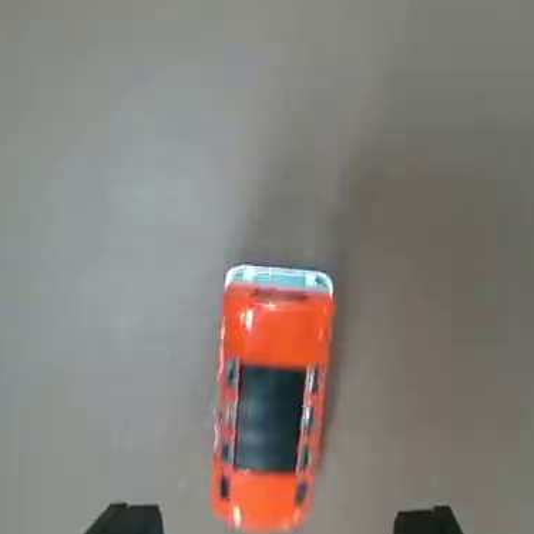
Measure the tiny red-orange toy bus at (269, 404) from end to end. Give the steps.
True size ≈ 12.2 cm
Endpoints: (259, 531), (281, 269)
Size in pixels = √((281 − 259)² + (531 − 269)²) = 263 px
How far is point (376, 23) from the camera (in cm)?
24.4
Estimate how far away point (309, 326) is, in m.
0.234
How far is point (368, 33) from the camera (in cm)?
24.5
